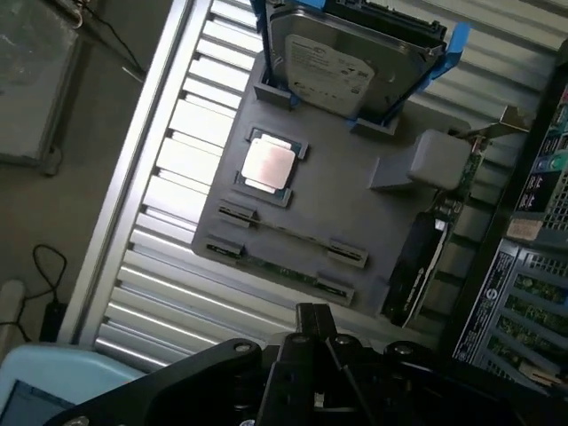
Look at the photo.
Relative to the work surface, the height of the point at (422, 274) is 0.082m.
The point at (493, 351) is 0.041m above the work surface.
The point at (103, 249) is 0.000m above the work surface.
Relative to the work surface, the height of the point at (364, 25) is 0.156m.
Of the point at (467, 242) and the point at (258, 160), the point at (258, 160) is higher.
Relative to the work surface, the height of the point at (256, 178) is 0.023m.
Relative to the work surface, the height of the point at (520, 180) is 0.020m.
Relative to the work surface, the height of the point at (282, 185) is 0.022m.
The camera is 0.345m above the work surface.
